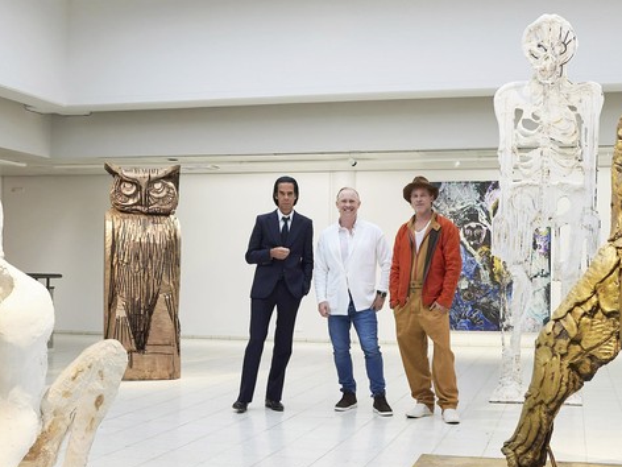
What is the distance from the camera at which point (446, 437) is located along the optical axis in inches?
246

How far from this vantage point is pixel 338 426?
21.9 feet

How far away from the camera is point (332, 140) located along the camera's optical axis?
11.7 meters

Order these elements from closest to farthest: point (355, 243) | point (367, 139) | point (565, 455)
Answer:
1. point (565, 455)
2. point (355, 243)
3. point (367, 139)

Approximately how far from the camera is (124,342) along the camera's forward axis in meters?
9.12

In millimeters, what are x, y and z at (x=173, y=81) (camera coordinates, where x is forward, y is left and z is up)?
(11307, 1646, 1823)

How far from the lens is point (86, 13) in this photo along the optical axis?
38.0ft

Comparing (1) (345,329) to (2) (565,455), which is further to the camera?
(1) (345,329)

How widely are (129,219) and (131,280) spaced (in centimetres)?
62

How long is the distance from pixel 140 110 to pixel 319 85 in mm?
2851

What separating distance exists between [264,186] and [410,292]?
7629 mm

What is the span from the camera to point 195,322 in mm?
14705

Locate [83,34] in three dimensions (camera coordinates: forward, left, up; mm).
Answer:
(11590, 2785, 2433)

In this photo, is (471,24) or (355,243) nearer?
(355,243)

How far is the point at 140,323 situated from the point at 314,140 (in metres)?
3.65

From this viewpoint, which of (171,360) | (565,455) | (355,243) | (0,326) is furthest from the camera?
(171,360)

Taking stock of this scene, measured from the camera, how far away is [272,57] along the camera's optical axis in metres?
10.9

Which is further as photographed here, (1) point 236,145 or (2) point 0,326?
(1) point 236,145

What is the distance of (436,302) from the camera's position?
265 inches

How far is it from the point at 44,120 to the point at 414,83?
524cm

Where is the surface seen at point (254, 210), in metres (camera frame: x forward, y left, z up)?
(14.30, 0.84, 0.35)

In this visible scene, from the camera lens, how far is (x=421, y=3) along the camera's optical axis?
10.4 meters

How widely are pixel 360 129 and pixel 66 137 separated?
13.4ft
